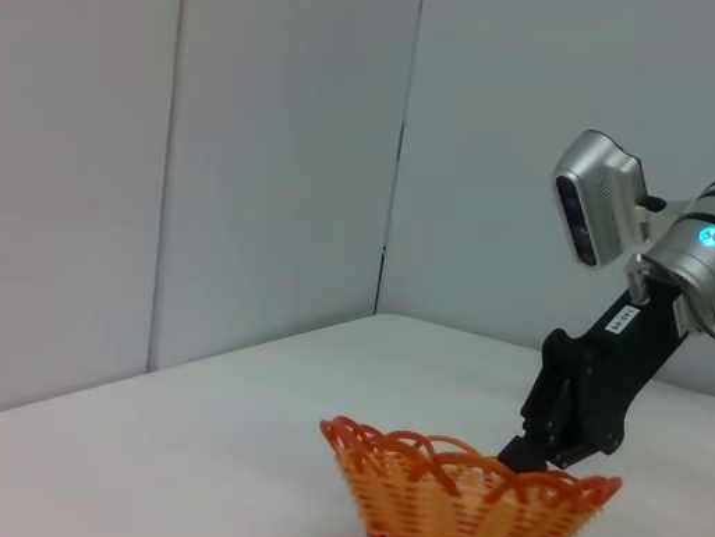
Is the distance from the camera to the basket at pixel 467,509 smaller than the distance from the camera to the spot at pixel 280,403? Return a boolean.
True
